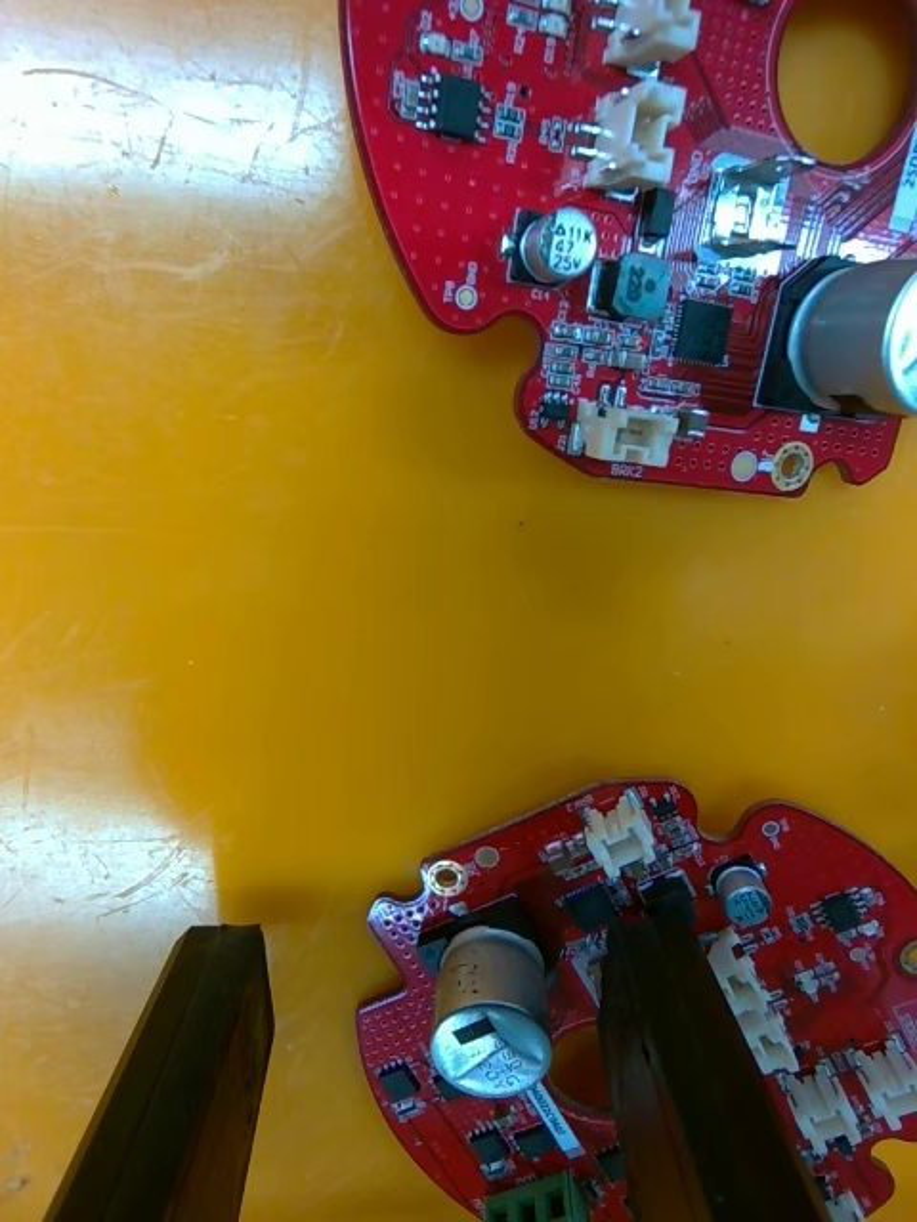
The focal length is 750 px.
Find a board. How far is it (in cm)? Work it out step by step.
Location: (449, 205)
Edges: (628, 69), (628, 480)
Size in pixels = 480 − 69 = 411 px
Physical size ≈ 4.1 cm
Depth = focal length × physical size ÷ size in pixels = 750 × 4.1 ÷ 411 = 7.5 cm
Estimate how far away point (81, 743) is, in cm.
10.0
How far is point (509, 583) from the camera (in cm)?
9.9
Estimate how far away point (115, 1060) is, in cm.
11.6
